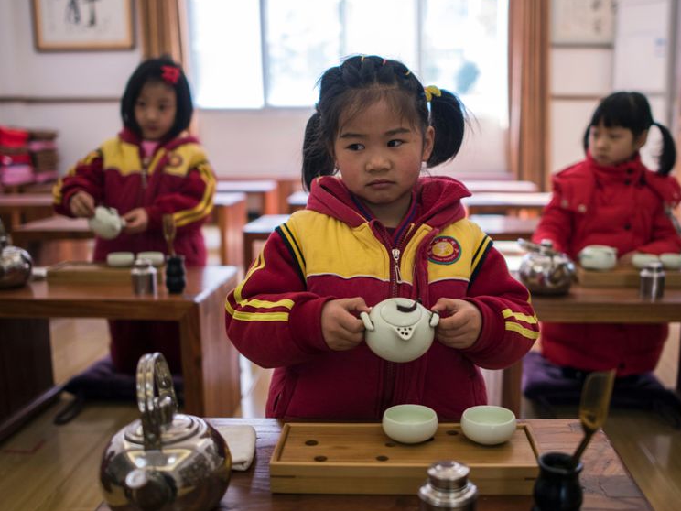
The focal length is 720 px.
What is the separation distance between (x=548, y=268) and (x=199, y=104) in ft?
17.7

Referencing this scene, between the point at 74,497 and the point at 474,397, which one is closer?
the point at 474,397

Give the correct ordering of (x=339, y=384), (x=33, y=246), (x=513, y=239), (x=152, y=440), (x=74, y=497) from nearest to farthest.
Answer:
(x=152, y=440) → (x=339, y=384) → (x=74, y=497) → (x=513, y=239) → (x=33, y=246)

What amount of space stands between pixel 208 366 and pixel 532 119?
494cm

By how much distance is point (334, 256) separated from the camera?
115cm

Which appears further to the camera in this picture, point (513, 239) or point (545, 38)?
point (545, 38)

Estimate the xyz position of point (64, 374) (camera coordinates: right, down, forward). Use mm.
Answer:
(-1095, 472, 2904)

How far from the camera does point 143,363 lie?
77 cm

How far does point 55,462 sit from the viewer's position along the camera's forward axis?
2117 mm

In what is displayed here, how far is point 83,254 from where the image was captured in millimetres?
4836

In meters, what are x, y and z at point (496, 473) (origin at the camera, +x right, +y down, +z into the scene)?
(0.18, 0.25, 0.82)

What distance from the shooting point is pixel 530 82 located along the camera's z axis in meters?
6.23

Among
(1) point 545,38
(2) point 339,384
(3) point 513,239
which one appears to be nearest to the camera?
(2) point 339,384

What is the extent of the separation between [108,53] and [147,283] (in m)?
5.15

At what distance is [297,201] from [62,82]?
3644 mm

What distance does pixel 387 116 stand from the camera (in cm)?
112

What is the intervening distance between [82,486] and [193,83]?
530 centimetres

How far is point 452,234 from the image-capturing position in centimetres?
117

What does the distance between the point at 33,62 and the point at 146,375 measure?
22.0 feet

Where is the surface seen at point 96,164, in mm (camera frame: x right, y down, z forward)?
(-850, -318, 2553)

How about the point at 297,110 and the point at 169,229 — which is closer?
the point at 169,229

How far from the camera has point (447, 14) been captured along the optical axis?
6554mm

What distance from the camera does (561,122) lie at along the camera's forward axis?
6.48 meters
